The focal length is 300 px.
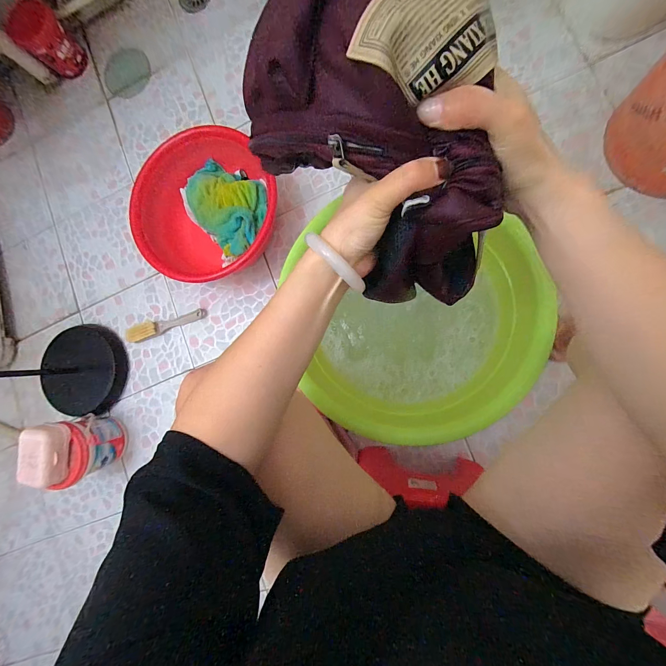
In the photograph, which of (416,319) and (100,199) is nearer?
(416,319)

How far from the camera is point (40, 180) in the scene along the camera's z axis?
0.939 metres

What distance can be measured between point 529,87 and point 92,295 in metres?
1.285

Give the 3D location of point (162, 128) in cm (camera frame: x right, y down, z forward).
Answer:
(-50.0, -60.2, 89.3)

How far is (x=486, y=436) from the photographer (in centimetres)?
69.3

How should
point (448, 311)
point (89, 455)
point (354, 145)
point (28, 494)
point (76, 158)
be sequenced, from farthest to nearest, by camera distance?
point (76, 158), point (28, 494), point (89, 455), point (448, 311), point (354, 145)

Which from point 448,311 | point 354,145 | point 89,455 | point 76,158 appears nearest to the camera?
point 354,145

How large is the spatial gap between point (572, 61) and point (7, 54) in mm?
1467

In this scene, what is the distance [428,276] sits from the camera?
0.296 metres

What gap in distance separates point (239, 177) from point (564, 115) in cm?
79.9

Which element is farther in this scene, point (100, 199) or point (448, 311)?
point (100, 199)

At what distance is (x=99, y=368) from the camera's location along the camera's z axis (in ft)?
2.929

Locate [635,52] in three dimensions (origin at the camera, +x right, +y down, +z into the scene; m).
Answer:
(0.681, -0.631, 0.683)

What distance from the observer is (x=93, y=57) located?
2.981 ft

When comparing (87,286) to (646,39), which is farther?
(87,286)

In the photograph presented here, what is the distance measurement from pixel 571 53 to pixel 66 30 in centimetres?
133.5

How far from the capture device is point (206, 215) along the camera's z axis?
75.9 cm

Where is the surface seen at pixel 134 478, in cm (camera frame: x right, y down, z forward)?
(-15.4, 11.3, 23.6)

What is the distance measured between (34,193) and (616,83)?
1.620 meters

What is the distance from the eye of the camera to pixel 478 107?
190 mm

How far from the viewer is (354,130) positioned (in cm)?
21.4

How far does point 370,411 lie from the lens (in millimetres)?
664

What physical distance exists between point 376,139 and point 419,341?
50.3cm
